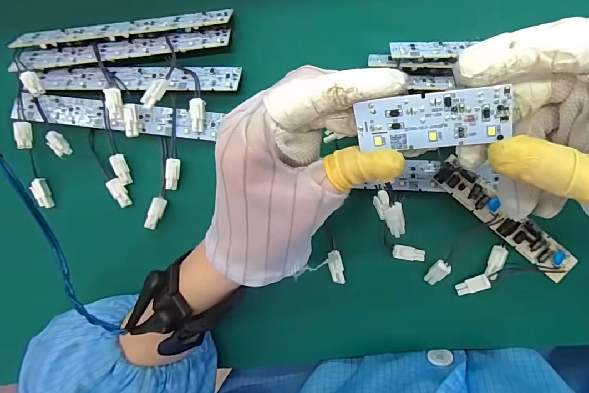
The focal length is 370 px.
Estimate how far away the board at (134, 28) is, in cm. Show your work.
Edges: (9, 43), (231, 16)
Physical size ~ 19.3 cm
Size in the image = sqrt((231 - 9)**2 + (43 - 16)**2) = 224 px
Distance from the camera = focal length * physical size / size in the image = 370 * 19.3 / 224 = 31.9 cm
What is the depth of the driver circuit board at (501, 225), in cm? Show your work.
Edges: (439, 165), (568, 273)
Physical size ~ 13.1 cm
Size in the image = sqrt((568 - 439)**2 + (273 - 165)**2) = 168 px
Distance from the camera = focal length * physical size / size in the image = 370 * 13.1 / 168 = 28.9 cm
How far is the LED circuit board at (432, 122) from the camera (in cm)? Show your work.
Edges: (356, 127), (512, 111)
Physical size ~ 6.7 cm
Size in the image = sqrt((512 - 356)**2 + (127 - 111)**2) = 157 px
Distance from the camera = focal length * physical size / size in the image = 370 * 6.7 / 157 = 15.8 cm
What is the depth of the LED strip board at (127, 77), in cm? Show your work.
Edges: (40, 78), (241, 78)
Physical size ~ 17.4 cm
Size in the image = 241 - 40 = 201 px
Distance from the camera = focal length * physical size / size in the image = 370 * 17.4 / 201 = 32.0 cm
